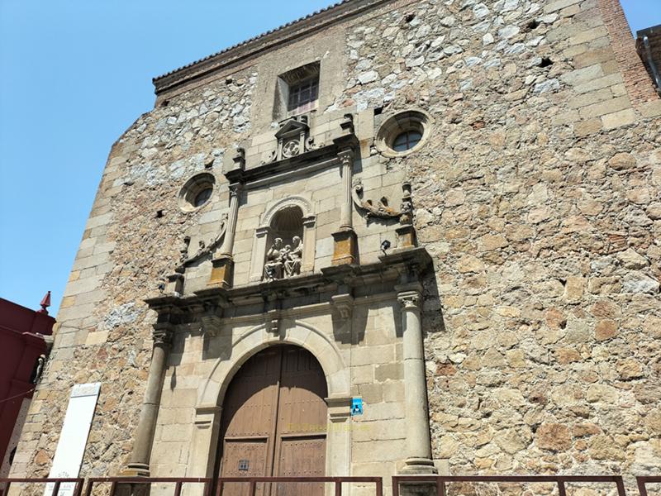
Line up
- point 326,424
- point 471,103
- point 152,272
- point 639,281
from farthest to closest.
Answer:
point 152,272 > point 471,103 > point 326,424 > point 639,281

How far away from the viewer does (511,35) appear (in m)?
7.83

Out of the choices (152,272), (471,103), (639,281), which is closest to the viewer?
(639,281)

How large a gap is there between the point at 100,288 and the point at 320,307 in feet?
16.1

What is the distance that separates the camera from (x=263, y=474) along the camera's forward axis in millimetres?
6613

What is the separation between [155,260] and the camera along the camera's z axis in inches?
370

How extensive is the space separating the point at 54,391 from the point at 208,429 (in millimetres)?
3553

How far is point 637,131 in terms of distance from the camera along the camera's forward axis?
20.3 ft

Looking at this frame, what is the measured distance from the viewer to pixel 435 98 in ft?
26.3

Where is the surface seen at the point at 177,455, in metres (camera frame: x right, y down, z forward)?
(-2.20, 2.97, 7.20)

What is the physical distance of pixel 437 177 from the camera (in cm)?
739

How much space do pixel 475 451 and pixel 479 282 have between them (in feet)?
6.61

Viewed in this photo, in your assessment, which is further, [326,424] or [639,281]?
[326,424]

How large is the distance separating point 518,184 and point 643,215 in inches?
59.3

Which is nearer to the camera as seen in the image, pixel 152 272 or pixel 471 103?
pixel 471 103

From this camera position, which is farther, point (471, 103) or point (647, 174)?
point (471, 103)

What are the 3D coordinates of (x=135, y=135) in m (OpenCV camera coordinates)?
(-4.46, -2.56, 11.48)

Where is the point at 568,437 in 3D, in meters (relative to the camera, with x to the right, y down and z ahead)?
(2.45, 1.95, 5.16)

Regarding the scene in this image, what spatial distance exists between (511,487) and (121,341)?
665 cm

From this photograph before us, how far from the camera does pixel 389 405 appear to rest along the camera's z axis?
611 cm

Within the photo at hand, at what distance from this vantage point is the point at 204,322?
26.0 feet

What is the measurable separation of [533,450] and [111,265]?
26.5ft

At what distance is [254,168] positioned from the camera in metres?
8.95
